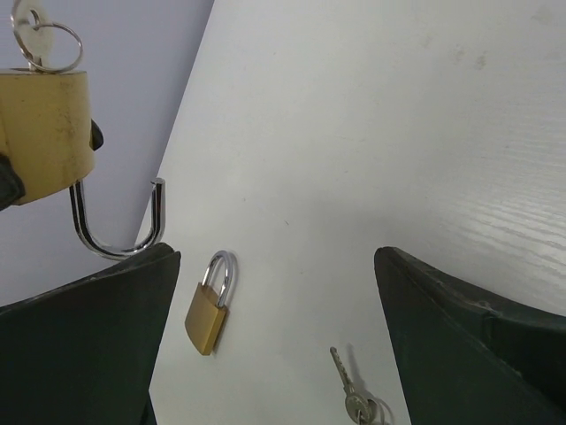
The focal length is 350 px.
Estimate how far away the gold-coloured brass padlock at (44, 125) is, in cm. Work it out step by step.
Physical size ≈ 3.9 cm
Edge pixels: (40, 73), (50, 194)
Size in the image = sqrt((50 - 40)^2 + (194 - 73)^2) = 121 px
Distance = focal length * physical size / size in the image = 350 * 3.9 / 121 = 11.3 cm
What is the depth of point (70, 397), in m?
0.073
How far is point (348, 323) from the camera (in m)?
0.220
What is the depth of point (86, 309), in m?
0.080
